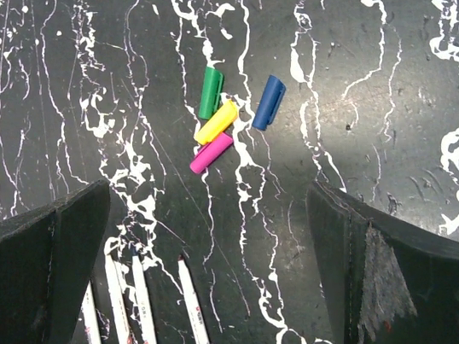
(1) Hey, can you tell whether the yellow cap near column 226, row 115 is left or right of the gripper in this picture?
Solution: right
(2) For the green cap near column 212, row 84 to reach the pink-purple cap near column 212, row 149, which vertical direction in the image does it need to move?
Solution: down
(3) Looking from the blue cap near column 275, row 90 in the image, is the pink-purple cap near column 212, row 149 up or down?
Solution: down
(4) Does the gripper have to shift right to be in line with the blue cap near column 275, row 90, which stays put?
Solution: yes
